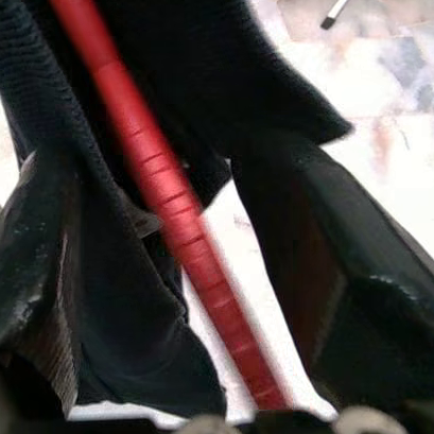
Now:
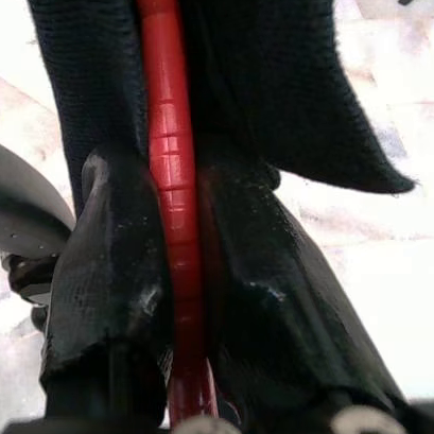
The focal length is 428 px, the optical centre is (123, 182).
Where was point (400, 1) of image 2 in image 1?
[322, 26]
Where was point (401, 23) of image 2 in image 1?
[323, 46]
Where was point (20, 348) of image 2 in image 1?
out of view
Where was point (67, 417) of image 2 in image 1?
on the gripper
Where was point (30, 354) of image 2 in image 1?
out of view
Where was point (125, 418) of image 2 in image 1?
on the gripper
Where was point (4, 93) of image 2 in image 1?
out of view
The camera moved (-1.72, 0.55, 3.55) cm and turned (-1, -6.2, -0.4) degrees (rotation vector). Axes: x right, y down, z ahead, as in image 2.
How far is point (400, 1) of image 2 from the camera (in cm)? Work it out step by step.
In image 1: (322, 26)
Lens distortion: small
Without the rotation = (322, 26) rotated by (1, 6.2, 0.4) degrees = (384, 9)
Parallax in x = 384 - 400 = -16 px
Pixels from centre = 384 - 123 = 261 px
Depth = (focal length * move right - pixels from centre * move ahead) / parallax = (428 * (-1.72) - 261 * 3.55) / (-16) = (-736.16 - 926.55) / (-16) = -1662.71 / (-16) = 103.9 cm
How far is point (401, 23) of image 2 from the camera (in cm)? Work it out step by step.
In image 1: (323, 46)
Lens distortion: small
Without the rotation = (323, 46) rotated by (1, 6.2, 0.4) degrees = (385, 31)
Parallax in x = 385 - 401 = -16 px
Pixels from centre = 385 - 123 = 262 px
Depth = (focal length * move right - pixels from centre * move ahead) / parallax = (428 * (-1.72) - 262 * 3.55) / (-16) = (-736.16 - 930.1) / (-16) = -1666.26 / (-16) = 104.1 cm
